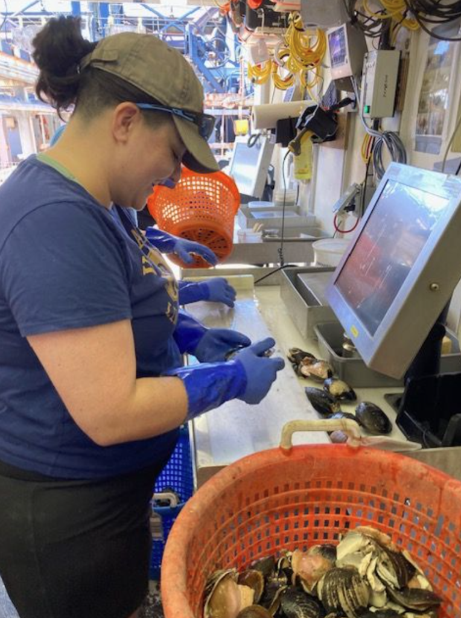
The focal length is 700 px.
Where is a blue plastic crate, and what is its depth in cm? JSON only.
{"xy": [180, 487], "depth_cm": 193.5}
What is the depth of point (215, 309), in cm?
196.3
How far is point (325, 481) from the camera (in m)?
1.243
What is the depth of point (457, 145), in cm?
169.9
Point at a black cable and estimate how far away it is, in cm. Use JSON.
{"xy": [283, 210], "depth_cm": 263.8}
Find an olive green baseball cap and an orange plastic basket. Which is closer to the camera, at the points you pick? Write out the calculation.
Olive green baseball cap: at (158, 84), depth ≈ 119.2 cm
Orange plastic basket: at (198, 212), depth ≈ 222.0 cm
Depths: 119.2 < 222.0
Closer: olive green baseball cap
